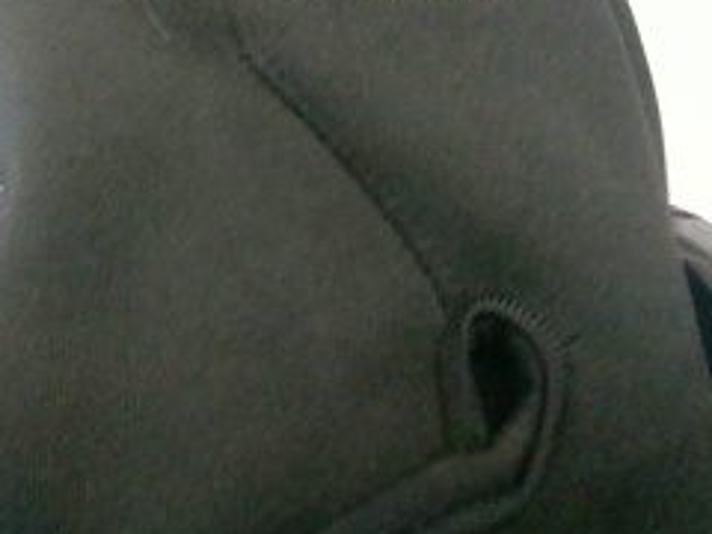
Give me the depth of the glove at x=283, y=256. (in mm) Number only.
73

How far does the camera sit from pixel x=431, y=93, in mm? Number only.
77

Quick one: depth of pixel x=69, y=289, in mm? Number only.
69

What's the camera's distance to pixel x=517, y=96, in mm? Number only.
79

